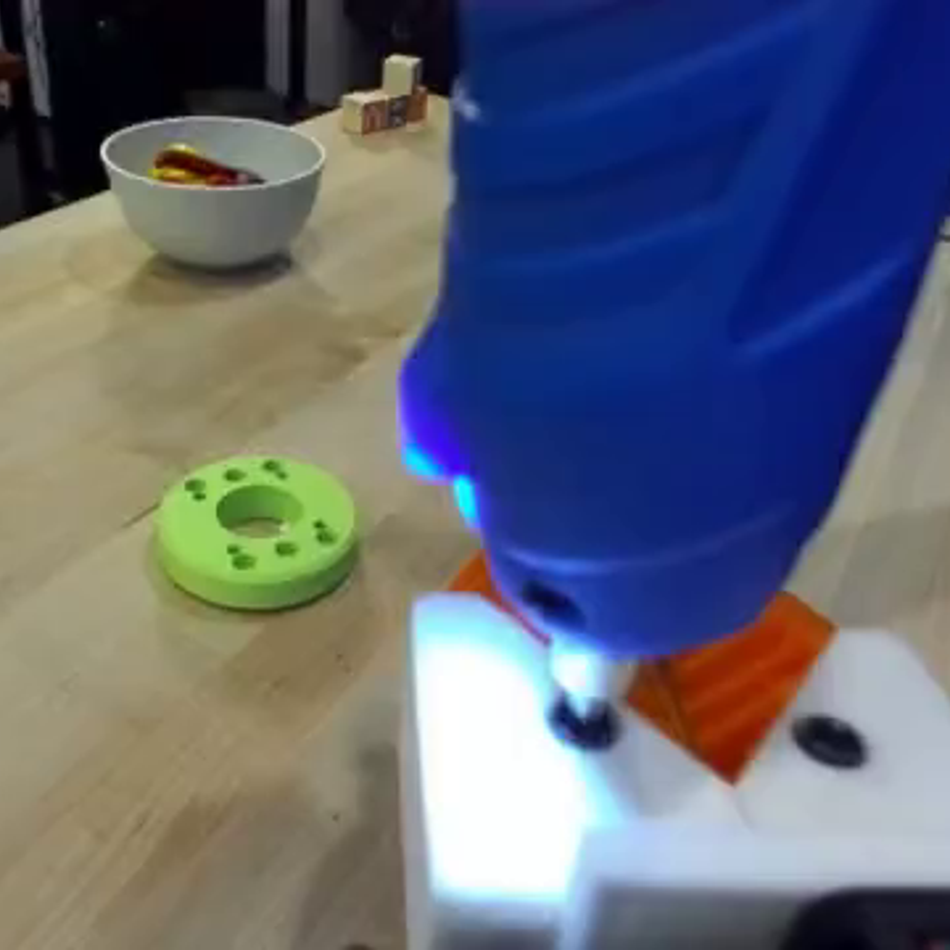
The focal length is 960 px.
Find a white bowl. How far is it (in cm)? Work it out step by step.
Pixel: (230, 225)
Edge pixels: (114, 191), (315, 191)
Size in pixels = 315 - 114 = 201 px
Actual size ≈ 12.9 cm
Distance = focal length · actual size / size in pixels = 960 · 12.9 / 201 = 61.6 cm
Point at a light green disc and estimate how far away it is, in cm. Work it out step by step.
Pixel: (254, 515)
Edge pixels: (157, 533), (354, 533)
Size in pixels = 354 - 157 = 197 px
Actual size ≈ 8.5 cm
Distance = focal length · actual size / size in pixels = 960 · 8.5 / 197 = 41.4 cm
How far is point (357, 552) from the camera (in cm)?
42.8
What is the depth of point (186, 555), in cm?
39.9
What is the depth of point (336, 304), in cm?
64.0
